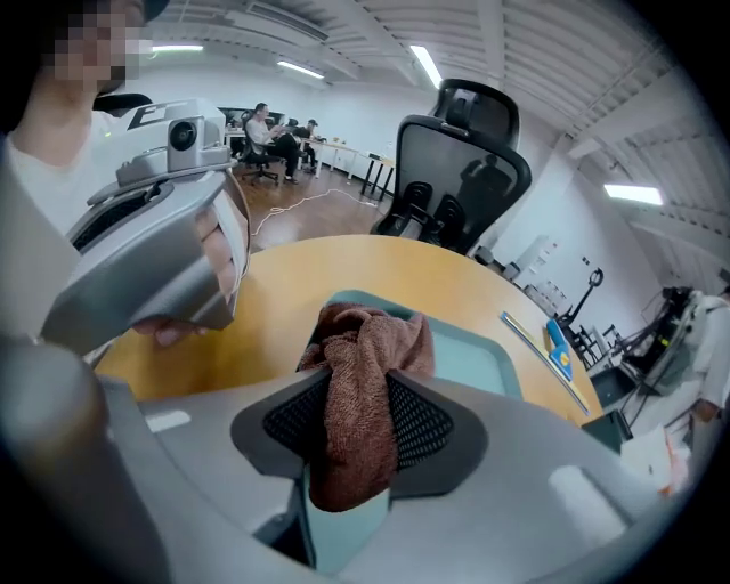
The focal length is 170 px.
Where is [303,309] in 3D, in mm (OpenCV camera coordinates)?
(-55, 21, 158)

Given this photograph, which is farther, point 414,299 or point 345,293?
point 414,299

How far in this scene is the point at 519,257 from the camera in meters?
2.712

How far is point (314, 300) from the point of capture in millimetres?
169

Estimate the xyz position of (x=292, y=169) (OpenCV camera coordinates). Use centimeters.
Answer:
(-122.6, -208.6, 258.2)

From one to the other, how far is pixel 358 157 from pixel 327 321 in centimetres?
472.3

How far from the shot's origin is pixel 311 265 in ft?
0.668

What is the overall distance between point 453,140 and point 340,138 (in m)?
4.251

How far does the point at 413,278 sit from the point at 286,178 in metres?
3.415

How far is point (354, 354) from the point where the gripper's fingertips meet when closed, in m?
0.011

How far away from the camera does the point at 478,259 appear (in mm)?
728

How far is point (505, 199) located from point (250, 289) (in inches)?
26.53

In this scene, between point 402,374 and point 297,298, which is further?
point 297,298

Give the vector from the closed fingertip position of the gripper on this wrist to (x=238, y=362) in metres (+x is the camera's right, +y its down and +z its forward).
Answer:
(-0.084, 0.003, 0.000)

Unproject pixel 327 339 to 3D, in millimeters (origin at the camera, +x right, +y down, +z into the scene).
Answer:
(-24, 36, 117)

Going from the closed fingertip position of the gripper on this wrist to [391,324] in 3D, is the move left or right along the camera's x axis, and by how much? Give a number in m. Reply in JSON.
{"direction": "right", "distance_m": 0.027}

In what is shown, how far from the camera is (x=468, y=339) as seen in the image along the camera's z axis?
0.188 m

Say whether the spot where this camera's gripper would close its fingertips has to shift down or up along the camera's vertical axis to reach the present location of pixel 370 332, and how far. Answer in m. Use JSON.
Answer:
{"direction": "up", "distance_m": 0.024}

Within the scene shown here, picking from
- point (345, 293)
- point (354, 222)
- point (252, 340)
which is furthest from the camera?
point (354, 222)

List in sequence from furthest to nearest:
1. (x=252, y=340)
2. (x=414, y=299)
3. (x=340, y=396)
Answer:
(x=414, y=299)
(x=252, y=340)
(x=340, y=396)

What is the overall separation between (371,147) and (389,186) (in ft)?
3.143

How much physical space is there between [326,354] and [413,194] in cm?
75.2

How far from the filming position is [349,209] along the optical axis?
2.517 metres

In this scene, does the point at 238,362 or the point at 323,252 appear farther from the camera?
the point at 323,252

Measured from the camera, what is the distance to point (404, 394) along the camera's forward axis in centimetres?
8.0

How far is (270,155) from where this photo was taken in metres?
2.094

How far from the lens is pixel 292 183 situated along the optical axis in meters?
2.670
